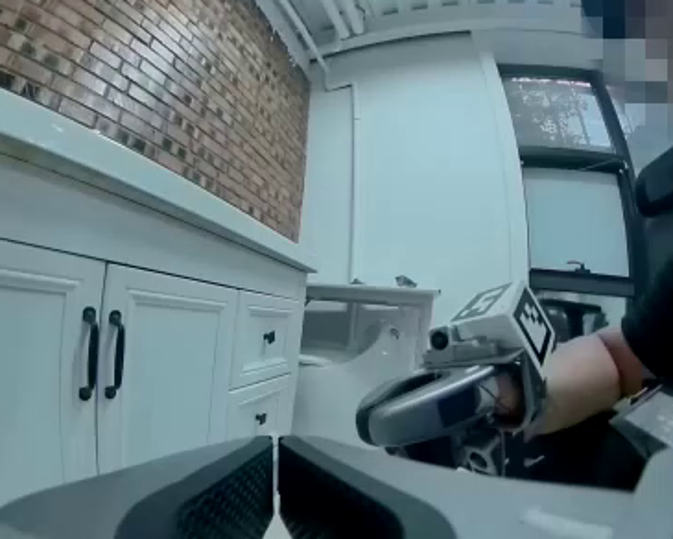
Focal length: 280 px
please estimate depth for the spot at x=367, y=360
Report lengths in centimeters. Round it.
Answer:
116 cm
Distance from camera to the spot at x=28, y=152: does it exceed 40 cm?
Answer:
No
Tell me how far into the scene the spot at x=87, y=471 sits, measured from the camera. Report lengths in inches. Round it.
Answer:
9 in
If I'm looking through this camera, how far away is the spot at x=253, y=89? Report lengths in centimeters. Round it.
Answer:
144 cm
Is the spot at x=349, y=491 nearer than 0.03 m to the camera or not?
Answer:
No
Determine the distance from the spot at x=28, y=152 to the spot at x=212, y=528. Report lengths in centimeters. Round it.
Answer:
37 cm
